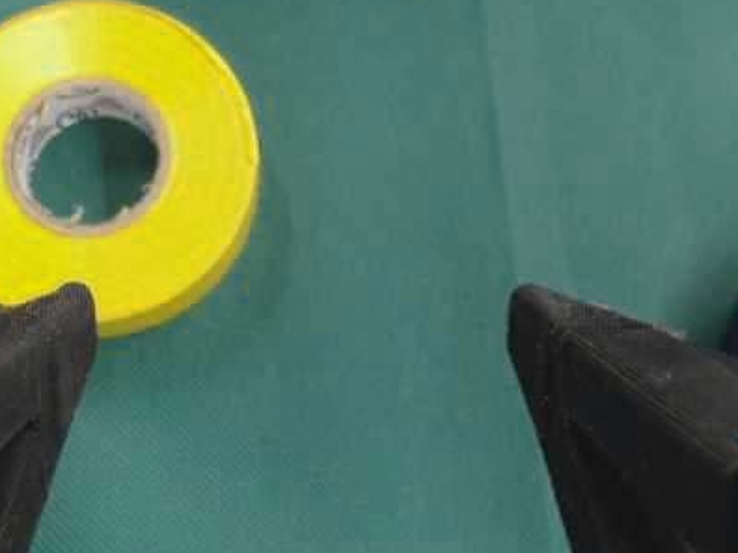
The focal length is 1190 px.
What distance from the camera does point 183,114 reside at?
0.26 metres

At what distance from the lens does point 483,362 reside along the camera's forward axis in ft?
0.87

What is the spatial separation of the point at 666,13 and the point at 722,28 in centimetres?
1.4

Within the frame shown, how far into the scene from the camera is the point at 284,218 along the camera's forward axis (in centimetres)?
26.9

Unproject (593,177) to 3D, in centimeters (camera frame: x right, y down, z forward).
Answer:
(5.1, -2.3, 27.8)

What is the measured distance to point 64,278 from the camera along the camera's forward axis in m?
0.24

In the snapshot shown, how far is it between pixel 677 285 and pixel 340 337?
0.08m

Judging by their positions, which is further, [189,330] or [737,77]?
[737,77]

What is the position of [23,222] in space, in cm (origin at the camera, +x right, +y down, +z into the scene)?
(-7.3, -1.1, 24.6)

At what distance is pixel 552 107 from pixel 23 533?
0.18 meters

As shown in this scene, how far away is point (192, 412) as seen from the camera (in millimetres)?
257

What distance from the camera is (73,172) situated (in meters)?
0.27

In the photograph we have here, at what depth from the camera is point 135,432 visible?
255 mm

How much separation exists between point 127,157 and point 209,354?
0.164ft

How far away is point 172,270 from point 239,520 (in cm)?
5.5

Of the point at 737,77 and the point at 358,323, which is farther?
the point at 737,77

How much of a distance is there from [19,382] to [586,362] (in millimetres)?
64

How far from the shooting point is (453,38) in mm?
284

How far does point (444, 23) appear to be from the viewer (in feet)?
0.93

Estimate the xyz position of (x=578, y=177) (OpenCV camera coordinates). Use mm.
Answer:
(48, -23, 278)

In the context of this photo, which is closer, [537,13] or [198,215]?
[198,215]
